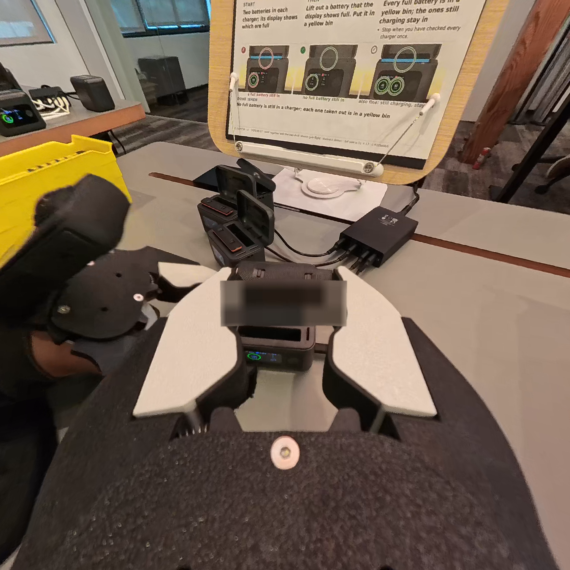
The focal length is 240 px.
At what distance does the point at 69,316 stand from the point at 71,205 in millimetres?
86

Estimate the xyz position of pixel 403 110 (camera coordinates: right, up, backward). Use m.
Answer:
(0.136, 0.200, -0.275)

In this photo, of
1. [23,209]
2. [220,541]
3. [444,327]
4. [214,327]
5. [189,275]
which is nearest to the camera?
[220,541]

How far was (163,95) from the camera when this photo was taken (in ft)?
12.009

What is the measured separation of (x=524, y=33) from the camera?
154.6cm

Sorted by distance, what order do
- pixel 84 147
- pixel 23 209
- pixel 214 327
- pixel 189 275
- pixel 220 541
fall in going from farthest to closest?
pixel 84 147, pixel 23 209, pixel 189 275, pixel 214 327, pixel 220 541

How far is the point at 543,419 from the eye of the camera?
0.201m

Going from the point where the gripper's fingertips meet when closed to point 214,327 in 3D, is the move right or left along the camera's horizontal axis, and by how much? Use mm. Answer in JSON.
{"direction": "left", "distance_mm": 26}

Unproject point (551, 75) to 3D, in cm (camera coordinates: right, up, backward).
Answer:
(298.6, 234.7, -268.0)

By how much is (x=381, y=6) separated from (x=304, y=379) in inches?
15.61

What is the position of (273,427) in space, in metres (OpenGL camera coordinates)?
(-0.010, -0.121, -0.204)

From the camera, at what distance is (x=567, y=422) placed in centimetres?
20.0

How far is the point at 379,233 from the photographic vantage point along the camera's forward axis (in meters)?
0.336

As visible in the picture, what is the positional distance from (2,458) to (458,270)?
1.604 feet

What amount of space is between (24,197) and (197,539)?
18.41 inches

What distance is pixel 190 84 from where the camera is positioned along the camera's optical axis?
4.111 metres

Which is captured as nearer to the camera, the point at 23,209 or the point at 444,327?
the point at 444,327

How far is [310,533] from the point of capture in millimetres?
40

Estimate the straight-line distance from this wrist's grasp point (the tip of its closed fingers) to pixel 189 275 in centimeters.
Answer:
12.0

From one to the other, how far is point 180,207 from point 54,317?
1.129 feet

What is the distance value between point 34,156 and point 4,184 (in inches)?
5.06

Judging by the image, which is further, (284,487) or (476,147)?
(476,147)

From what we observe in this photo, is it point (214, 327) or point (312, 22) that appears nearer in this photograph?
point (214, 327)

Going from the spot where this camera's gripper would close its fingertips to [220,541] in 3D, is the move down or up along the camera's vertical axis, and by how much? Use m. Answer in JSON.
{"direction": "down", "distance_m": 0.050}

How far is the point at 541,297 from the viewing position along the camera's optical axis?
0.940 ft

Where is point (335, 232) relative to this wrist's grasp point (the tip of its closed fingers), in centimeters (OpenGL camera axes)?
(8.1, 7.5, -23.9)

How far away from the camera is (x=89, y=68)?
306.8cm
